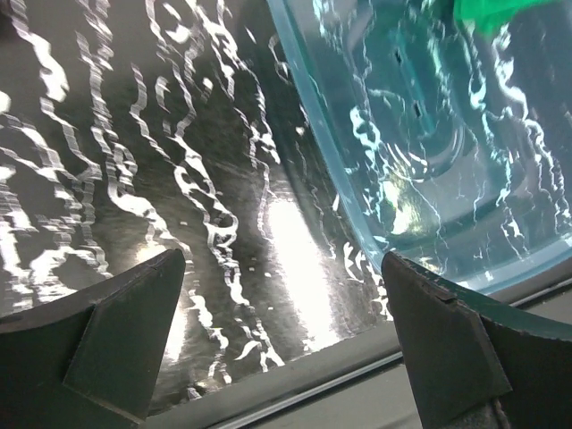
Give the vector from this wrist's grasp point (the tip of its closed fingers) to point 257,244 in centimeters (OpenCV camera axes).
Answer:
(-2.4, 0.4, 15.9)

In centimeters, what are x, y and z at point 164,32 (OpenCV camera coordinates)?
(-10.5, -15.8, 29.5)

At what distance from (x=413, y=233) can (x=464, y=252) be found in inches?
2.32

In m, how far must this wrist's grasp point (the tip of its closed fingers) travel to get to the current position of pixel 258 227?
0.16

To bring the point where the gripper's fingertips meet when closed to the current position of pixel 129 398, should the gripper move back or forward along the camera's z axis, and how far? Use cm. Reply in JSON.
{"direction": "back", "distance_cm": 4.9}

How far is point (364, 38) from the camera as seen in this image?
0.33m

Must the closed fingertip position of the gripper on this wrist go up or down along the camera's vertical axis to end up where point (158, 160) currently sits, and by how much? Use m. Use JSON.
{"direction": "up", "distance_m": 0.068}

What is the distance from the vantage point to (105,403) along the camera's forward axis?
0.09 meters

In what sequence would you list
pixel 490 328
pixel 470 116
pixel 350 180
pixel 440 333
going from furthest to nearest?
pixel 470 116
pixel 350 180
pixel 440 333
pixel 490 328

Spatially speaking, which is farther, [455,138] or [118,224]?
[455,138]

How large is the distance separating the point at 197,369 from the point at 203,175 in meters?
0.17

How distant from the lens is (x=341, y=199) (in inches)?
12.67

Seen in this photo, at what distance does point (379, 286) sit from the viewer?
32.8 cm

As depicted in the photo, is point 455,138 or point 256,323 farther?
point 455,138

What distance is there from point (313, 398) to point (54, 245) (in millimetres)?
259

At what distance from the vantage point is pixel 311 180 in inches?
12.49

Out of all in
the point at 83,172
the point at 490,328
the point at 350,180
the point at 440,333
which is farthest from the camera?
the point at 350,180

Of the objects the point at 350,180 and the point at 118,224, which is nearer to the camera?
the point at 118,224

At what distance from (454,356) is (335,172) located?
244mm

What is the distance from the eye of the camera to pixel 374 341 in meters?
0.33

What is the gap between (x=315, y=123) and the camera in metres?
0.32

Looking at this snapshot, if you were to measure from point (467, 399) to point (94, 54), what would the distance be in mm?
337

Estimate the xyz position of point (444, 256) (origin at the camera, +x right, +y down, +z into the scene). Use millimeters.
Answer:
(155, 38, 341)

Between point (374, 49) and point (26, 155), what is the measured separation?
316 mm

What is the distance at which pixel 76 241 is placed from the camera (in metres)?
0.28

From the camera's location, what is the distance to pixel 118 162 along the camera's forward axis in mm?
288

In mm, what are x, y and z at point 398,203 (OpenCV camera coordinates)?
(106, -14, 332)
